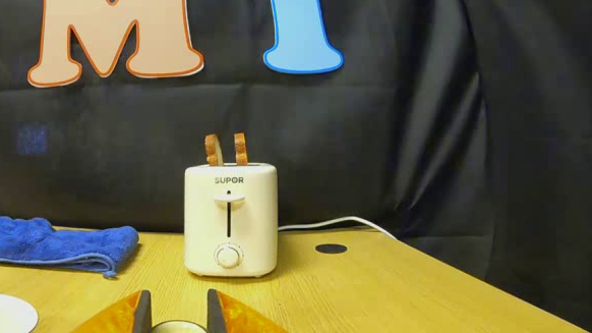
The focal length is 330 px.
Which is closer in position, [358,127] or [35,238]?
[35,238]

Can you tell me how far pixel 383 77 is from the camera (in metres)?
0.66

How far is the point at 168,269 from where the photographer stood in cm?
44.8

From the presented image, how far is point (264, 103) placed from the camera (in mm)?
639

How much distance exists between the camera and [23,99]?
0.51 metres

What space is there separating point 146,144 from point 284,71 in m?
0.33

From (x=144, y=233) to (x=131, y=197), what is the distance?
0.320 feet

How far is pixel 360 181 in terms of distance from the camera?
2.247 ft

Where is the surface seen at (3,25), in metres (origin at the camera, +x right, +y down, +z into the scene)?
(-0.635, -0.380, 0.454)

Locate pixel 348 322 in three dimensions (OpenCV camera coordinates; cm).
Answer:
(6.7, 17.9, 30.6)

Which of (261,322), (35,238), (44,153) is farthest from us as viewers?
(44,153)

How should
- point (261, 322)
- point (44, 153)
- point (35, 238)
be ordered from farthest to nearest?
point (44, 153)
point (35, 238)
point (261, 322)

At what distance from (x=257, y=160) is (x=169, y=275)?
315mm

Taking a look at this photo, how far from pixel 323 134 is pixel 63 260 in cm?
53.2

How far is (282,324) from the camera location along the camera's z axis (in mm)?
302

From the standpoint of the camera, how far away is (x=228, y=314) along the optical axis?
4.74 inches

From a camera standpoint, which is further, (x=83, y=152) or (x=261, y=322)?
(x=83, y=152)

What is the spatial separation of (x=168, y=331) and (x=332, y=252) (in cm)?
46.4

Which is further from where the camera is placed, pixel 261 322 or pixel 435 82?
pixel 435 82

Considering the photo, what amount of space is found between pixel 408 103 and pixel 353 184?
22.8 centimetres

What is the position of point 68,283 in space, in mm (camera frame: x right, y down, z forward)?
(-284, 186, 329)

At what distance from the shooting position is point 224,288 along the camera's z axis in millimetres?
393

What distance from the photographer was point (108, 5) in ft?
1.73
